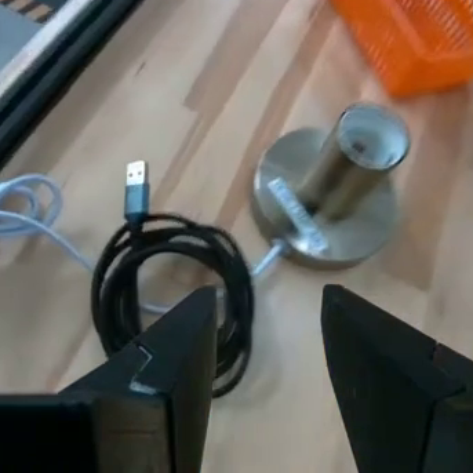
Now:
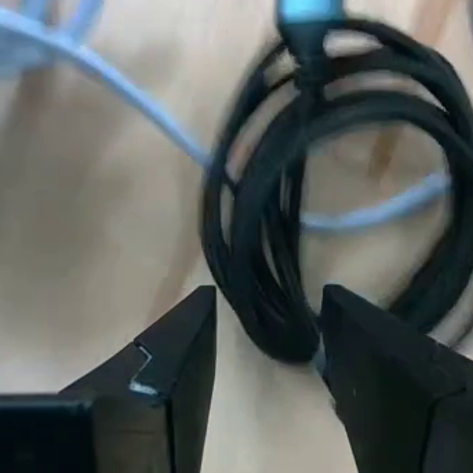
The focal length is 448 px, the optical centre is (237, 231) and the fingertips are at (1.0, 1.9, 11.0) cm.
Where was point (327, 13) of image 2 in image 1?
[141, 211]
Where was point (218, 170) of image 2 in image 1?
[96, 273]
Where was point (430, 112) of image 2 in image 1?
[201, 250]
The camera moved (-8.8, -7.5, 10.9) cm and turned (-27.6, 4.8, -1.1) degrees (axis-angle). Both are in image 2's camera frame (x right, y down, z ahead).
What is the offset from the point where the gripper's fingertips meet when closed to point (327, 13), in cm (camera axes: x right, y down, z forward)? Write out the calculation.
In image 1: (141, 211)
Lens distortion: small
Corrected for the turn = (141, 211) rotated by (27.6, -4.8, 1.1) degrees = (84, -36)
Parallax in x = 84 - 327 = -243 px
Pixels from centre = 84 - 237 = -153 px
Depth = (focal length × move right - pixels from centre × move ahead) / parallax = (448 × (-8.8) - (-153) × 10.9) / (-243) = (-3942.4 - (-1667.7)) / (-243) = -2274.7 / (-243) = 9.4 cm
Right of the camera = (x - centre x) × depth / focal length = (327 - 237) × 9.4 / 448 = 1.9 cm
Down from the camera = (y - centre y) × depth / focal length = (13 - 231) × 9.4 / 448 = -4.6 cm
Offset = (right, down, depth) - fingertips = (1.9, -4.6, 9.4) - (1.0, 1.9, 11.0) = (0.9, -6.5, -1.6) cm
Between the fingers? no
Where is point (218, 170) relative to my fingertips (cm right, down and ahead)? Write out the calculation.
In image 1: (96, 273)
Lens distortion: small
Corrected for the turn = (96, 273) rotated by (27.6, -4.8, 1.1) degrees = (41, 42)
Parallax in x = 41 - 218 = -177 px
Pixels from centre = 41 - 237 = -196 px
Depth = (focal length × move right - pixels from centre × move ahead) / parallax = (448 × (-8.8) - (-196) × 10.9) / (-177) = (-3942.4 - (-2136.4)) / (-177) = -1806 / (-177) = 10.2 cm
Right of the camera = (x - centre x) × depth / focal length = (218 - 237) × 10.2 / 448 = -0.4 cm
Down from the camera = (y - centre y) × depth / focal length = (170 - 231) × 10.2 / 448 = -1.4 cm
Offset = (right, down, depth) - fingertips = (-0.4, -1.4, 10.2) - (1.0, 1.9, 11.0) = (-1.4, -3.3, -0.8) cm
Between the fingers? no
